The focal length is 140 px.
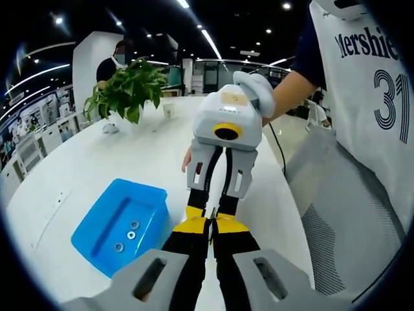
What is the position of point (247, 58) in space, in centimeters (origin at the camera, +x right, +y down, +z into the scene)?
(169.6, -438.4, 481.5)

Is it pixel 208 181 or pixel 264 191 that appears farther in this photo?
pixel 264 191

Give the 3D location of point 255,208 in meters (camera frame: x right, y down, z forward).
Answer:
(0.092, 0.103, 0.247)

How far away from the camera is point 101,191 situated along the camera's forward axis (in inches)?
9.99

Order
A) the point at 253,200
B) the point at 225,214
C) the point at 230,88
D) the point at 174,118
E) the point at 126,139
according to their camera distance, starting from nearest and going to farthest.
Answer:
the point at 230,88
the point at 225,214
the point at 253,200
the point at 126,139
the point at 174,118

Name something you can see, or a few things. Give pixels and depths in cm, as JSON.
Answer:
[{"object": "blue container", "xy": [147, 206], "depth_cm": 23.7}]

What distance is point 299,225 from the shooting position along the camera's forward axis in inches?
7.76

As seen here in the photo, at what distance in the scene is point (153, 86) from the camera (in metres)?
0.46

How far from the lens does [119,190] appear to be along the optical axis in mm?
227

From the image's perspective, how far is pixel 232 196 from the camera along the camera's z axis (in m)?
0.15

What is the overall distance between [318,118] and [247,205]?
2107 millimetres

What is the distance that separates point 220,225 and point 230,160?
9.3cm

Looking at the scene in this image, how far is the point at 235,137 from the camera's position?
0.440 ft

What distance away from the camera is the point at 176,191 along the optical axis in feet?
0.93

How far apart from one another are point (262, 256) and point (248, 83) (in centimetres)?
14.9

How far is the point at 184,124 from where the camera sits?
2.167 feet

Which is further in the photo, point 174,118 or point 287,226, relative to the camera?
point 174,118

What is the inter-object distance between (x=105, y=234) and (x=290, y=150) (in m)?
2.59
